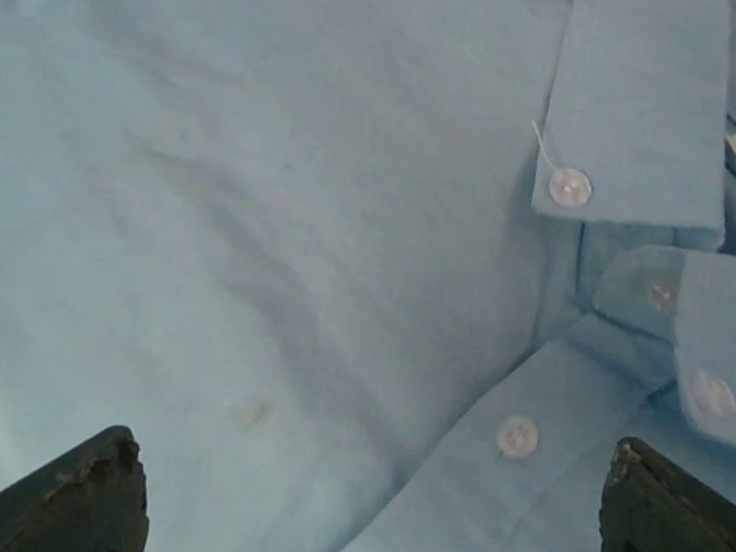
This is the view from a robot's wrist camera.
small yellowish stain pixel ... (251, 412)
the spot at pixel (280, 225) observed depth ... 18 cm.
